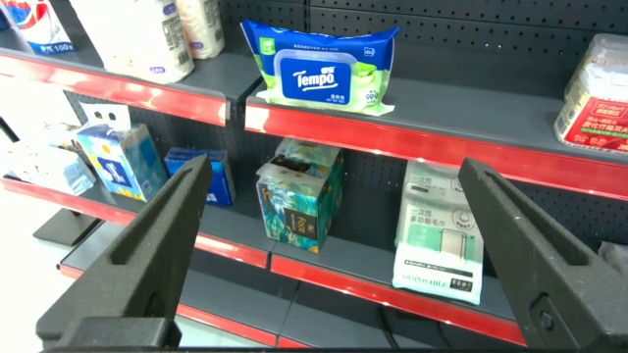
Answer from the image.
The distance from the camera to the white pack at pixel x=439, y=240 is 67.7 cm.
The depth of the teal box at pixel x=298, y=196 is 62.2 cm.
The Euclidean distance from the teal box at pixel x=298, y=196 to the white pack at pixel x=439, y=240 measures 31.0 cm.
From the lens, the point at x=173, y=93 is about 49.0 cm away.
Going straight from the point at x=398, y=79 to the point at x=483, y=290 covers 48.2 cm.
